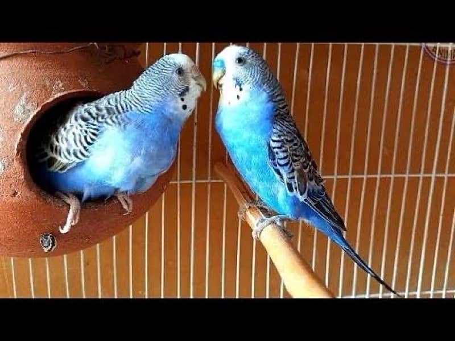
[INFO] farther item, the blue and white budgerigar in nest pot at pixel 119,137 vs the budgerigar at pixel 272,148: The budgerigar.
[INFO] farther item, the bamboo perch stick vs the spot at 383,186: The spot at 383,186.
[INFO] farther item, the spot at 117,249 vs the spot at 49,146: The spot at 117,249.
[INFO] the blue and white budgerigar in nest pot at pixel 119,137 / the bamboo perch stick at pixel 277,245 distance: 11.5 cm.
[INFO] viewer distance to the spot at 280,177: 53.0 cm.
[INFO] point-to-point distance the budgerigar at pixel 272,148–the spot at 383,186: 18.5 cm.
